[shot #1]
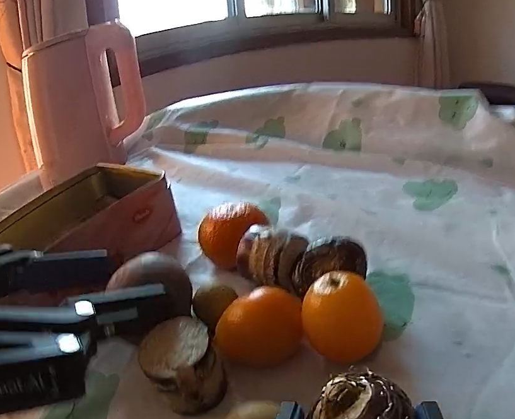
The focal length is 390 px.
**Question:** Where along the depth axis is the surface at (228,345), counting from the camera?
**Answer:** 16 centimeters

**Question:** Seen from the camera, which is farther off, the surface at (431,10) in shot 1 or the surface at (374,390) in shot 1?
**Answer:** the surface at (431,10) in shot 1

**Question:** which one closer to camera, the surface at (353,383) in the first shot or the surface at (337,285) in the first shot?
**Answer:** the surface at (353,383) in the first shot

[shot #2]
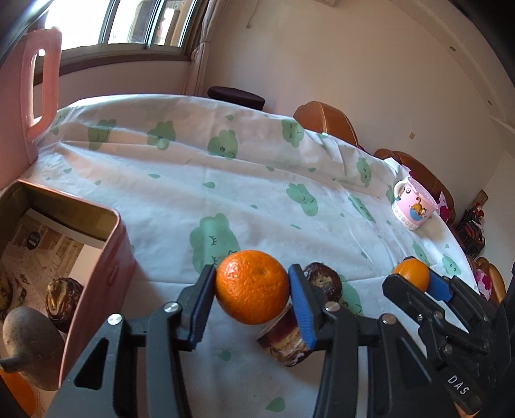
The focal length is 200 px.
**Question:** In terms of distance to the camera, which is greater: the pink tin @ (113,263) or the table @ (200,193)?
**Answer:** the table

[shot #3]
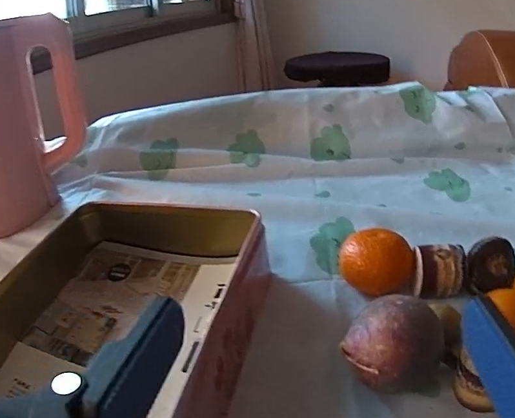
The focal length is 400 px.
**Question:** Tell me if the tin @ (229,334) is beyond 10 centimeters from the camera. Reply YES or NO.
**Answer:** YES

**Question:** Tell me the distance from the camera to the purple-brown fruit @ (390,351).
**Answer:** 15 centimeters

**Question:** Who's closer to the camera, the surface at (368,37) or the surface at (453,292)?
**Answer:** the surface at (453,292)

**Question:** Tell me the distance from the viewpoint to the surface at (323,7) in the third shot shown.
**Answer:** 229 centimeters

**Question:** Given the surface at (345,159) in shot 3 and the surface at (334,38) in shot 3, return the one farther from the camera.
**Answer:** the surface at (334,38) in shot 3

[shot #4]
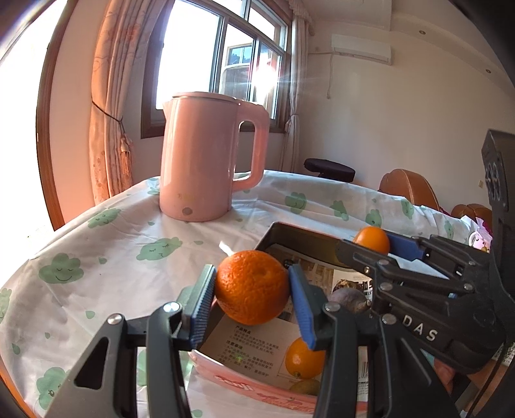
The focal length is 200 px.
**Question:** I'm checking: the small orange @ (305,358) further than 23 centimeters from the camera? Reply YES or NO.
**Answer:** NO

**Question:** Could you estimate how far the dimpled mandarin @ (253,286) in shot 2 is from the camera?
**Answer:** 10 centimeters

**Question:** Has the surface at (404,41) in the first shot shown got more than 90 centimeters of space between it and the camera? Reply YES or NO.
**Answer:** YES

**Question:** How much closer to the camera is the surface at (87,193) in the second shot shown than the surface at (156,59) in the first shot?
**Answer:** 114 centimeters

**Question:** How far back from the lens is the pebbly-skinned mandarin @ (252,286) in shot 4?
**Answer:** 10 centimeters

